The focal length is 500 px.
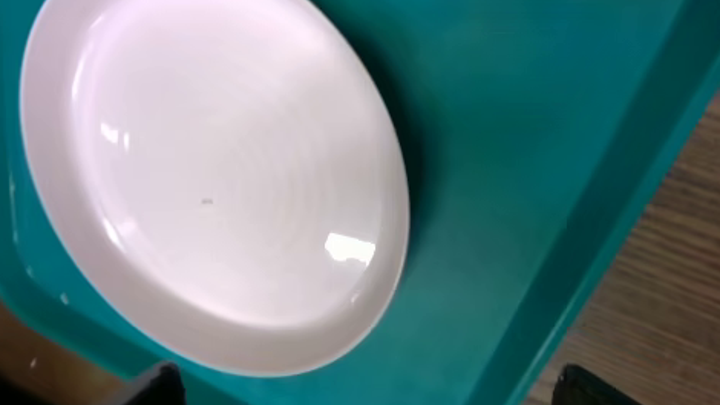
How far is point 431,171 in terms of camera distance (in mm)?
192

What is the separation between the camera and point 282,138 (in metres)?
0.206

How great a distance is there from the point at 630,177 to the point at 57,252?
0.303 metres

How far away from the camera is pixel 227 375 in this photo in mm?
277

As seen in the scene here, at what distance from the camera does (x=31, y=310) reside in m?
0.301

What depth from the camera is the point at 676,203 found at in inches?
6.54

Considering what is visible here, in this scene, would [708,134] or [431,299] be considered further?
[431,299]

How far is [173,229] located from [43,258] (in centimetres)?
12.3

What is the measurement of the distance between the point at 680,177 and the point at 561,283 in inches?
2.15

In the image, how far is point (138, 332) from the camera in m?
0.288

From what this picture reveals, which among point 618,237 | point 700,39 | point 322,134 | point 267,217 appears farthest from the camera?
point 267,217

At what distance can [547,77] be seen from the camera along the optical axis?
0.540 feet

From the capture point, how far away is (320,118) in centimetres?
19.5

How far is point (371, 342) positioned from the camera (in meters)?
0.234

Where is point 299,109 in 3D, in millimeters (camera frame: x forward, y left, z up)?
(197, 24, 37)

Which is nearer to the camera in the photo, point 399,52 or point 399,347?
point 399,52

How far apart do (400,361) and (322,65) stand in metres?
0.138

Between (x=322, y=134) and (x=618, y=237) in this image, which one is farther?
(x=322, y=134)

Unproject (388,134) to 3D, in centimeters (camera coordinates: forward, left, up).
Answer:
(18.3, -1.0, 2.5)

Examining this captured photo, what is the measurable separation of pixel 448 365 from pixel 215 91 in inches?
6.19

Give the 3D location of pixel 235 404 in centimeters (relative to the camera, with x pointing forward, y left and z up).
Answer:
(27.9, 7.0, -11.4)

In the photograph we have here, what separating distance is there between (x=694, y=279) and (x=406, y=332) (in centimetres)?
11.5

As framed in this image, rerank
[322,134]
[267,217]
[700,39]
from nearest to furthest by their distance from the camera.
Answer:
[700,39], [322,134], [267,217]
